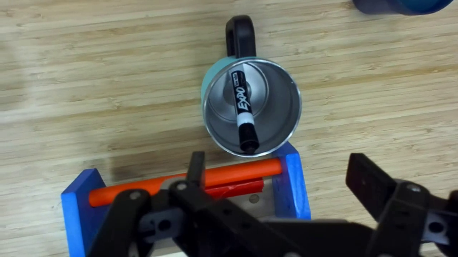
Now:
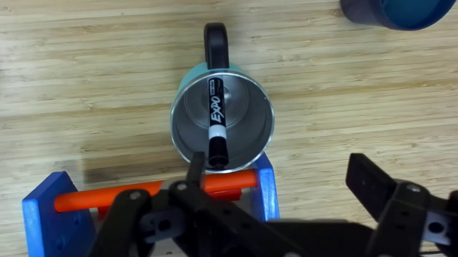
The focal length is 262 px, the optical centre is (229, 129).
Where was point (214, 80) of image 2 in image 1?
[236, 72]
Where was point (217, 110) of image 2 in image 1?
[243, 99]
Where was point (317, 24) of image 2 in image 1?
[330, 16]
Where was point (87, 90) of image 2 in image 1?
[114, 90]
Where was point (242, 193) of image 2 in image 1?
[264, 184]
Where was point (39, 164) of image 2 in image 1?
[68, 164]
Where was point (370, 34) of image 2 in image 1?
[381, 24]
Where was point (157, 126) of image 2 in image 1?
[181, 122]
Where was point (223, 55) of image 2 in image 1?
[250, 44]
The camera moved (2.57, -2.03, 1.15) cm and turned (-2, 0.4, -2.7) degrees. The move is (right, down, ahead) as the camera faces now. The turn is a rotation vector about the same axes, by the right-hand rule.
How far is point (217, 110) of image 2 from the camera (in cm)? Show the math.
Match in image 1: (243, 99)
Lens distortion: small
With the camera's turn undone = (243, 99) rotated by (2, -0.4, 2.7) degrees = (243, 90)
Parallax in x = 243 - 217 = 26 px
Pixels from centre = 243 - 229 = 14 px
Depth = (focal length * move right - pixels from centre * move ahead) / parallax = (262 * 2.57 - 14 * 1.15) / 26 = (673.34 - 16.1) / 26 = 657.24 / 26 = 25.3 cm
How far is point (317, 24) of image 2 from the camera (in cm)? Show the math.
Match in image 1: (330, 16)
Lens distortion: small
With the camera's turn undone = (330, 16) rotated by (2, -0.4, 2.7) degrees = (335, 10)
Parallax in x = 335 - 317 = 18 px
Pixels from centre = 335 - 229 = 106 px
Depth = (focal length * move right - pixels from centre * move ahead) / parallax = (262 * 2.57 - 106 * 1.15) / 18 = (673.34 - 121.9) / 18 = 551.44 / 18 = 30.6 cm
